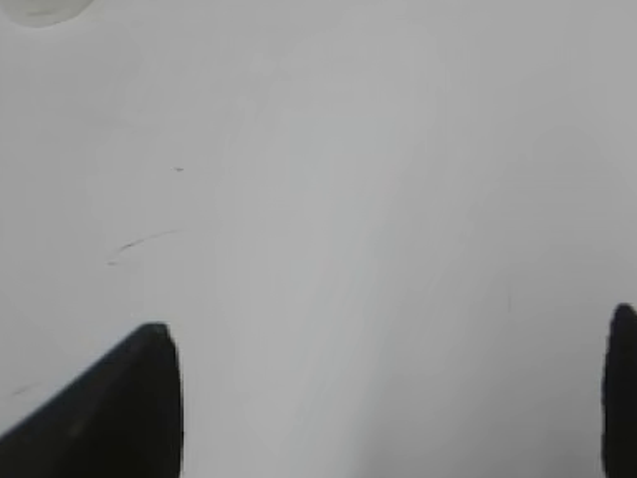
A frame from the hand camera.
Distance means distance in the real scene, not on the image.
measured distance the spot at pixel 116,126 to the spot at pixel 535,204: 21.7cm
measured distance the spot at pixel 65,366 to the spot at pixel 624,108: 29.6cm
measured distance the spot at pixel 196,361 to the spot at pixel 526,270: 15.2cm
